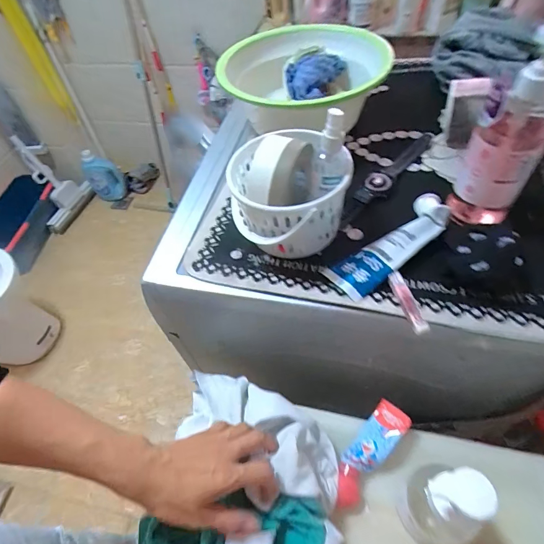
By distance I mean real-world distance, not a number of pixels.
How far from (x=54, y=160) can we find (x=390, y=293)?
2.155 meters

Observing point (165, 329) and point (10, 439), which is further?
point (165, 329)

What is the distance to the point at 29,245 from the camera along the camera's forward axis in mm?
1870

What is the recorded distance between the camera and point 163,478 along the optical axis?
0.321 metres

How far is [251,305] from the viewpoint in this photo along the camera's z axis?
41.8 cm

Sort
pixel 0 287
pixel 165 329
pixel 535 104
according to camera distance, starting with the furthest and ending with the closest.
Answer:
pixel 0 287, pixel 165 329, pixel 535 104

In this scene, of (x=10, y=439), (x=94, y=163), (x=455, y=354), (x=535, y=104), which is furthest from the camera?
(x=94, y=163)

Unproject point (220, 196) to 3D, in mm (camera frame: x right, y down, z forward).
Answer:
(-74, -108, 507)

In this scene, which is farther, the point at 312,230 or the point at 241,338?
the point at 241,338

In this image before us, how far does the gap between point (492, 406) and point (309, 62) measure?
587 mm

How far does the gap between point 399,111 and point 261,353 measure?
0.585 metres

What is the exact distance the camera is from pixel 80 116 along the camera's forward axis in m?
2.206

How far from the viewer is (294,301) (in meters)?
0.396

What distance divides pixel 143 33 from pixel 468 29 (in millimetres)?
1448

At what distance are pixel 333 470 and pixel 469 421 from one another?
268 mm

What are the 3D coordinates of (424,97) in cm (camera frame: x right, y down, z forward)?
(31.3, -35.9, 72.5)

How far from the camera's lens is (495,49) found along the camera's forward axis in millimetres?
565

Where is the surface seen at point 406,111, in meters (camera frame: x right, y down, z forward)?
(0.283, -0.339, 0.742)

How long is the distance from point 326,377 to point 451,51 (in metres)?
0.563

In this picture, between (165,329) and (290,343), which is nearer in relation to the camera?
(290,343)

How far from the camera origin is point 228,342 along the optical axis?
0.503m

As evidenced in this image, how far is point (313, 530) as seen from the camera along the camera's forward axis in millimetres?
356

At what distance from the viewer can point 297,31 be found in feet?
2.048
